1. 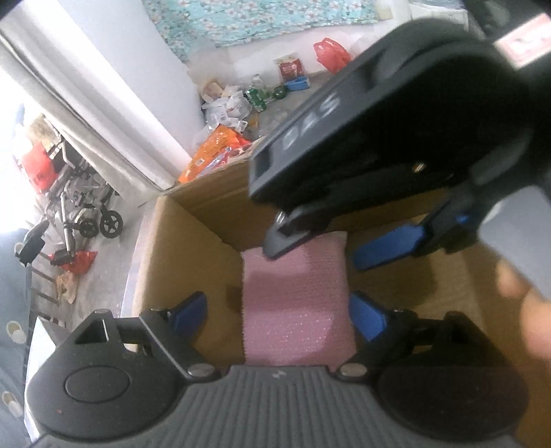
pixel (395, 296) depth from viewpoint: 18.9 centimeters
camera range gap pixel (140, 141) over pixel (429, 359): 104.1 centimeters
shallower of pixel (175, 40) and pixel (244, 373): pixel (244, 373)
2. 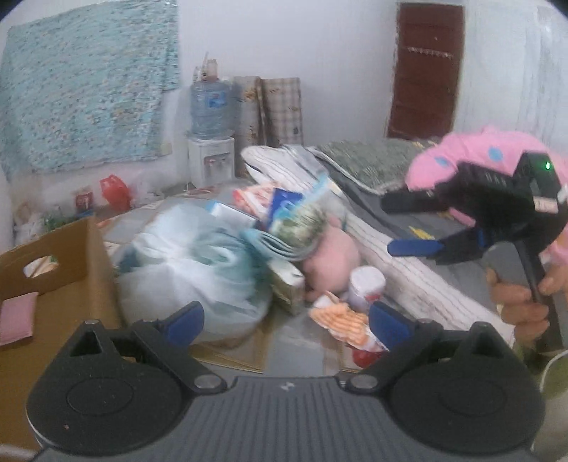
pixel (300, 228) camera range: 31.9 centimeters
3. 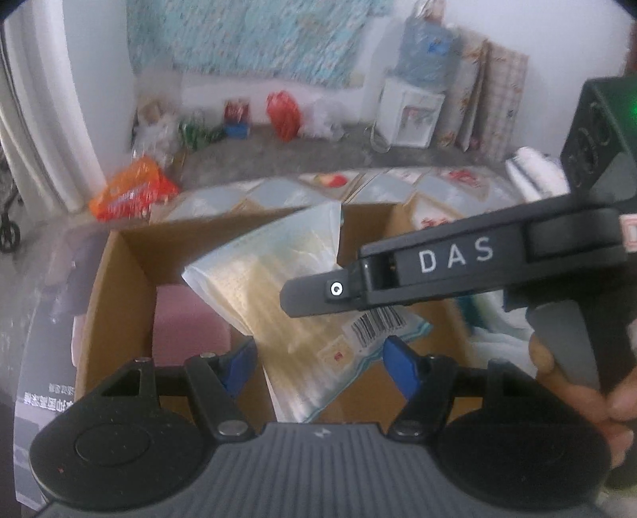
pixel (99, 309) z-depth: 19.7 centimeters
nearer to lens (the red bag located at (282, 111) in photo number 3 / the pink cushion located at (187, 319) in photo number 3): the pink cushion
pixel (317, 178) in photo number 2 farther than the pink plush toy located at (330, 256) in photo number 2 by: 22.0 centimeters
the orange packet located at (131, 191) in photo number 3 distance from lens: 109.5 centimeters
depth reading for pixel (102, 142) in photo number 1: 101.2 centimeters
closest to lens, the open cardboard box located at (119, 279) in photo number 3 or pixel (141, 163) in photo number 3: the open cardboard box located at (119, 279) in photo number 3
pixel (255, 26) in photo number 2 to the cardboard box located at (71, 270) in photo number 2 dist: 188.8 centimeters
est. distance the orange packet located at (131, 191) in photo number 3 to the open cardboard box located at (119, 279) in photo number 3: 113.6 centimeters
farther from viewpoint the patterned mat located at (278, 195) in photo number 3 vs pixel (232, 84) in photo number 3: pixel (232, 84) in photo number 3
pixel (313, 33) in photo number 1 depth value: 111.3 centimeters
